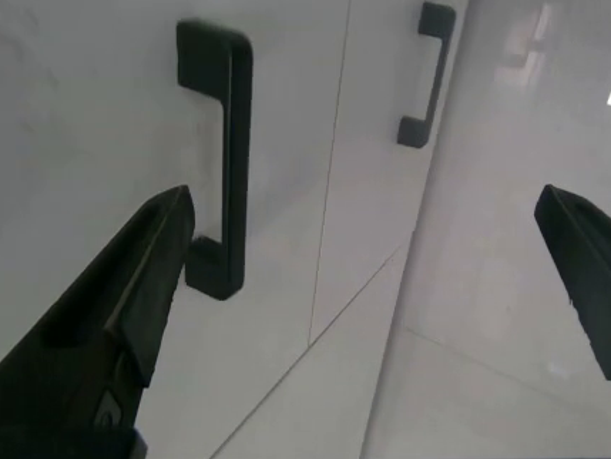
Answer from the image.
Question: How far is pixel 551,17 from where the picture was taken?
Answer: roughly 472 millimeters

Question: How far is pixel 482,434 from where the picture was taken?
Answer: roughly 734 millimeters

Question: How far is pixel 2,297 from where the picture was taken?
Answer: roughly 161 millimeters

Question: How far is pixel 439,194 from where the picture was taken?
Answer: roughly 618 millimeters

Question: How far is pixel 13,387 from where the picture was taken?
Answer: roughly 76 millimeters

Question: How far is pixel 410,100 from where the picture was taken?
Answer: roughly 394 millimeters

